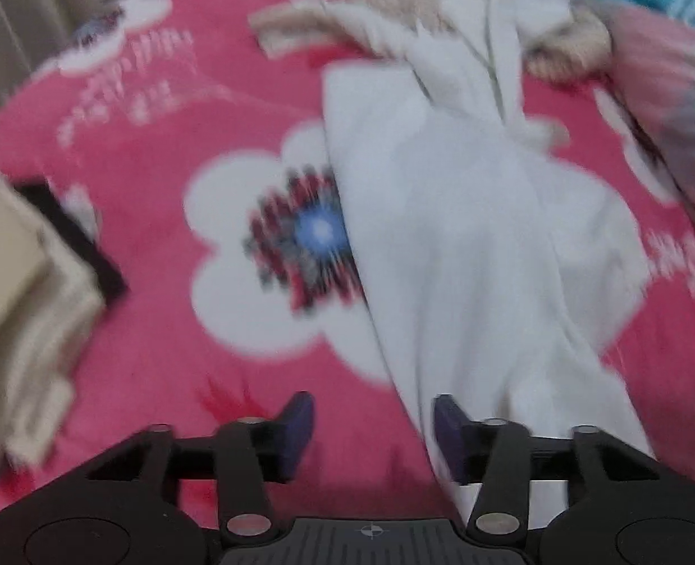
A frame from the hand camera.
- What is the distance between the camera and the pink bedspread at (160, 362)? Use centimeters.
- 27.2cm
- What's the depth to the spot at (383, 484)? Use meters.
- 0.256m
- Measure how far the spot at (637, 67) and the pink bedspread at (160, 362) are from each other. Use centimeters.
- 61.1cm
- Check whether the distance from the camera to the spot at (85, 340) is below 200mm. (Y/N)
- N
